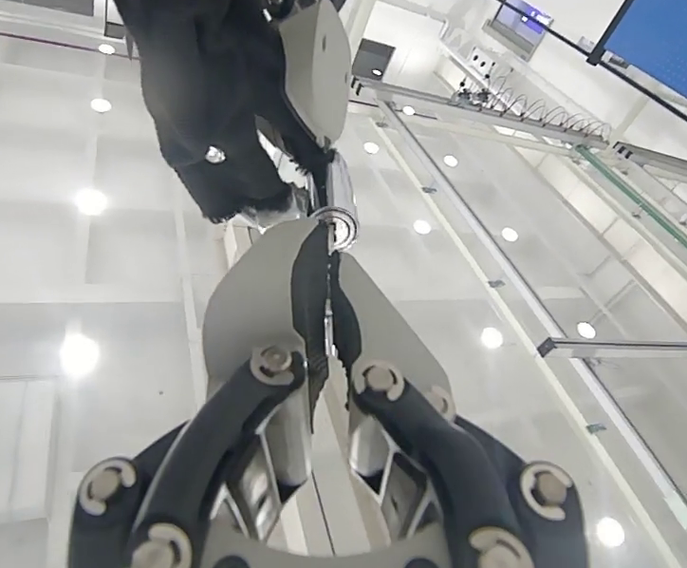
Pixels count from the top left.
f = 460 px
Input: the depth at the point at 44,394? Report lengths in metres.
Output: 4.3 metres from the camera.
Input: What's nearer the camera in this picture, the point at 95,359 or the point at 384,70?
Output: The point at 95,359 is nearer the lens.
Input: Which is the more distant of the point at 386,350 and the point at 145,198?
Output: The point at 145,198 is the more distant one.
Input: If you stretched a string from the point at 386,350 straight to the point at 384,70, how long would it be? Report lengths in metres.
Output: Somewhere around 7.3 metres.
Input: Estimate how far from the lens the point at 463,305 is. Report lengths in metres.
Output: Roughly 5.2 metres.
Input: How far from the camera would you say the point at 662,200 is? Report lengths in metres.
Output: Around 6.3 metres.
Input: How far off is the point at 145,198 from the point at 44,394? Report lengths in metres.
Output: Just about 2.6 metres.
